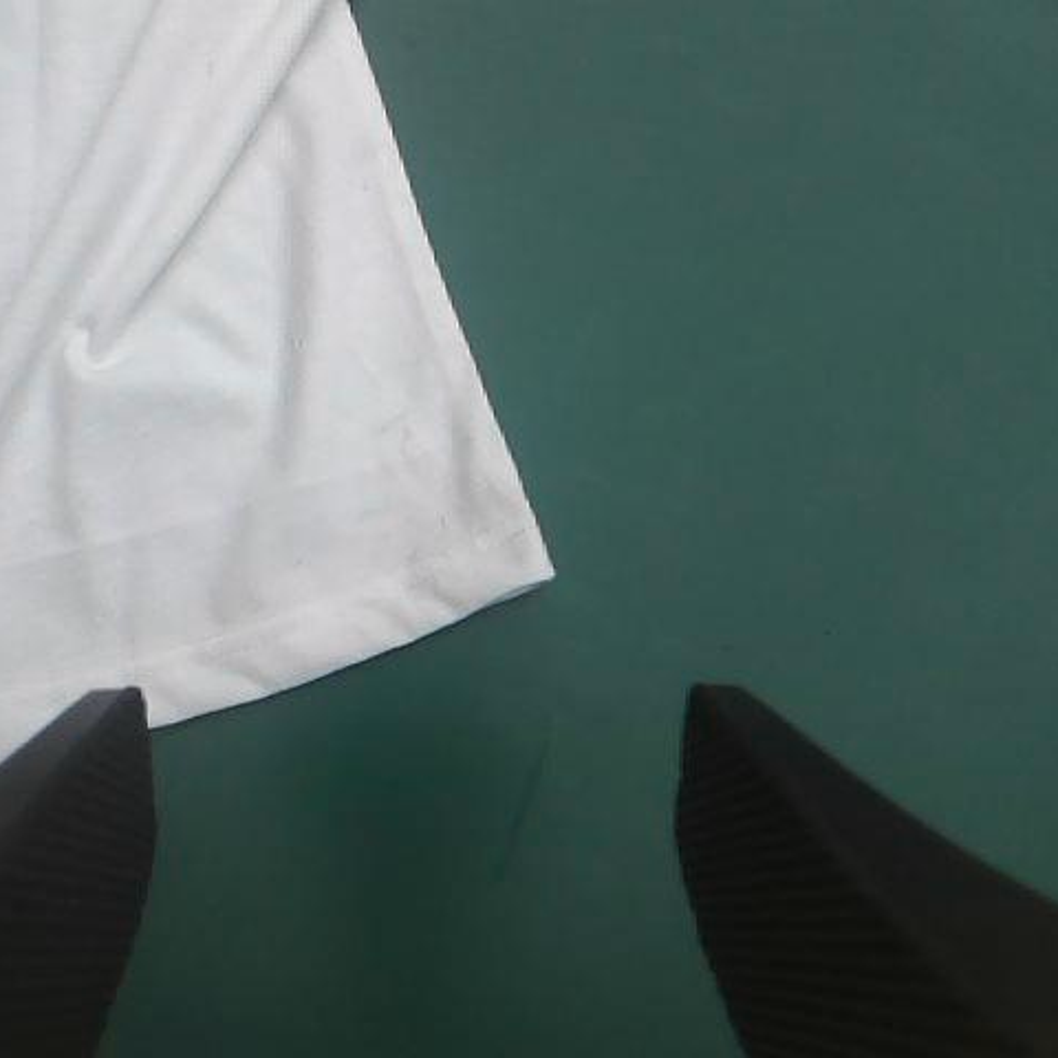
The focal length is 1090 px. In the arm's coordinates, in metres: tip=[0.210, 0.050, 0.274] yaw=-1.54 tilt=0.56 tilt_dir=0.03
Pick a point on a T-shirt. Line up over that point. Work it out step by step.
T-shirt: pixel (87, 391)
Spot straight below the gripper: (397, 725)
Gap right in the picture: about -0.094 m
Gap up in the picture: about 0.096 m
Picture right, in the arm's axes = (cos(yaw), sin(yaw)) = (cos(-1.54), sin(-1.54)) = (0.031, -1.000)
Picture up, in the arm's axes = (-sin(yaw), cos(yaw)) = (1.000, 0.031)
Move = gap right * picture right + gap up * picture up = -0.094 * (0.031, -1.000) + 0.096 * (1.000, 0.031) = (0.093, 0.097) m
Goal = tip + move = (0.210, 0.050) + (0.093, 0.097) = (0.303, 0.147) m
Length of the move = sqrt(0.093^2 + 0.097^2) = 0.134 m
Lined up already (within 0.02 m)? 0.134 >= 0.02, so no
